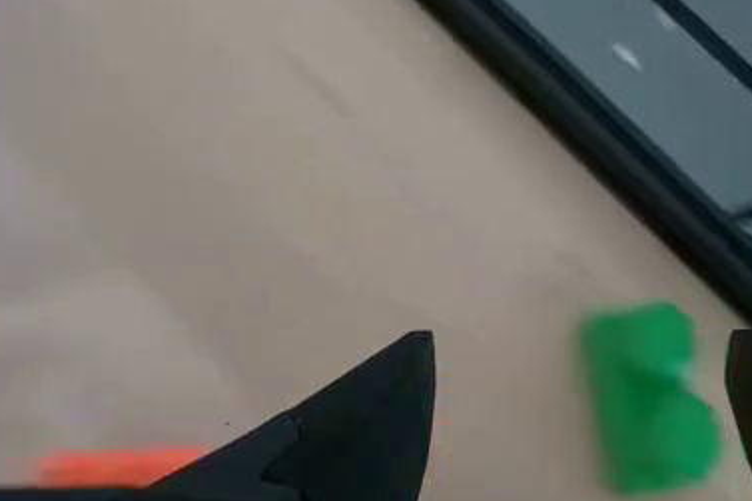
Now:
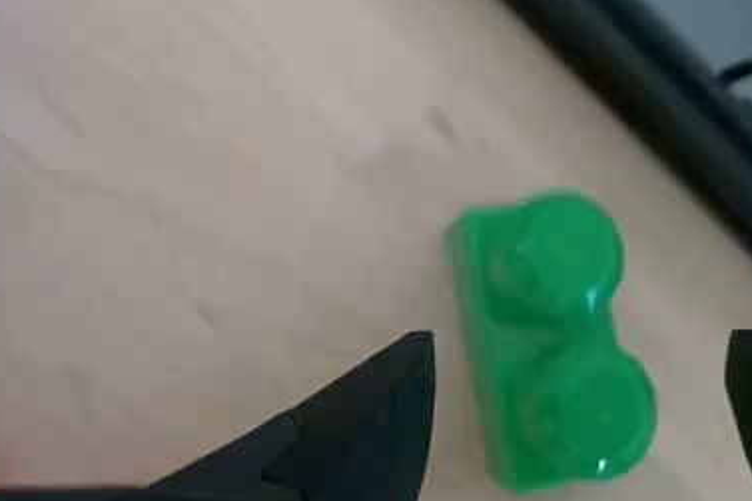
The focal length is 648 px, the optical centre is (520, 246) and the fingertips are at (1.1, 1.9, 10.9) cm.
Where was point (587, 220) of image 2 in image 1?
[675, 318]
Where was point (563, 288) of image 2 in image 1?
[662, 359]
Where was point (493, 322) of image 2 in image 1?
[617, 384]
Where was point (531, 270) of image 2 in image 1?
[638, 351]
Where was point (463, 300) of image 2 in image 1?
[595, 375]
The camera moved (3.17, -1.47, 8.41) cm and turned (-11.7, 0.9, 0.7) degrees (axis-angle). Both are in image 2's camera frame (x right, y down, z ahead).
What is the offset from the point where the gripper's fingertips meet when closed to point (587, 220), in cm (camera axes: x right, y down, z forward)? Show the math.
Same point in image 1: (675, 318)
Lens distortion: small
With the camera's turn undone = (675, 318) rotated by (11.7, -0.9, -0.7) degrees = (664, 183)
Disparity in x = 664 − 587 = 77 px
Pixels from centre = 664 − 520 = 144 px
Depth = (focal length × move right − pixels from centre × move ahead) ÷ disparity = (648 × 3.17 − 144 × 8.41) ÷ 77 = (2054.16 − 1211.04) ÷ 77 = 843.12 ÷ 77 = 10.9 cm
Right of the camera = (x − centre x) × depth ÷ focal length = (587 − 520) × 10.9 ÷ 648 = 1.1 cm
Down from the camera = (y − centre y) × depth ÷ focal length = (220 − 246) × 10.9 ÷ 648 = -0.4 cm
From the fingertips = (right, down, depth) − fingertips = (1.1, -0.4, 10.9) − (1.1, 1.9, 10.9) = (0.0, -2.3, 0.0) cm
Is that point where the fingertips would close? no
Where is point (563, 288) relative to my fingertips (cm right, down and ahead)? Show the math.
Same point in image 1: (662, 359)
Lens distortion: small
With the camera's turn undone = (662, 359) rotated by (11.7, -0.9, -0.7) degrees = (650, 224)
Disparity in x = 650 − 563 = 87 px
Pixels from centre = 650 − 520 = 130 px
Depth = (focal length × move right − pixels from centre × move ahead) ÷ disparity = (648 × 3.17 − 130 × 8.41) ÷ 87 = (2054.16 − 1093.3) ÷ 87 = 960.86 ÷ 87 = 11.0 cm
Right of the camera = (x − centre x) × depth ÷ focal length = (563 − 520) × 11.0 ÷ 648 = 0.7 cm
Down from the camera = (y − centre y) × depth ÷ focal length = (288 − 246) × 11.0 ÷ 648 = 0.7 cm
From the fingertips = (right, down, depth) − fingertips = (0.7, 0.7, 11.0) − (1.1, 1.9, 10.9) = (-0.4, -1.2, 0.1) cm
Is that point where the fingertips would close? maybe
